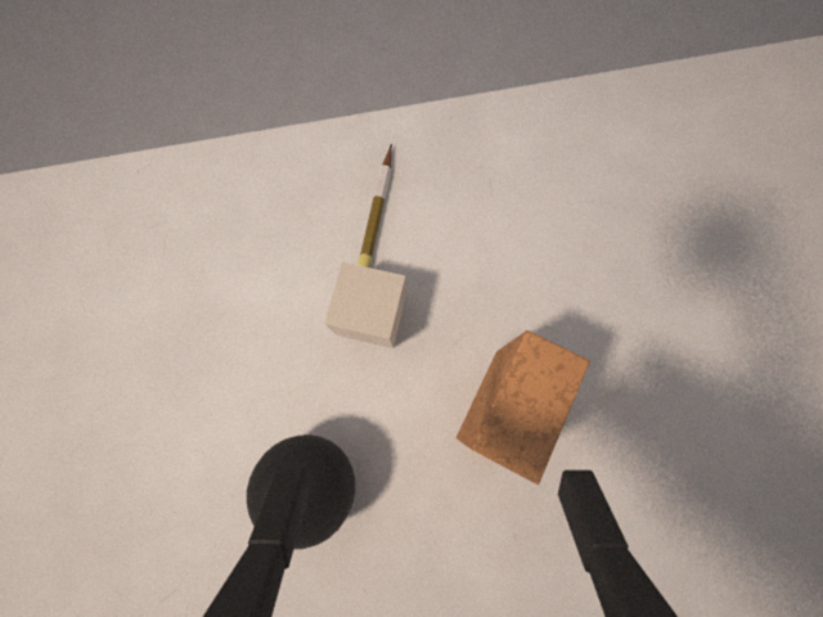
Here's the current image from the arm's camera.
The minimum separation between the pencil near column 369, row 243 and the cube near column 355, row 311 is 0.9 centimetres.
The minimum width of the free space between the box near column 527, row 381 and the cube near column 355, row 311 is 6.0 centimetres.
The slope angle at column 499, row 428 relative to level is 0 degrees.
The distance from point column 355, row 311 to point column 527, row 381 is 10.3 centimetres.
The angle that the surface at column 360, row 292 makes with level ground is 0 degrees.
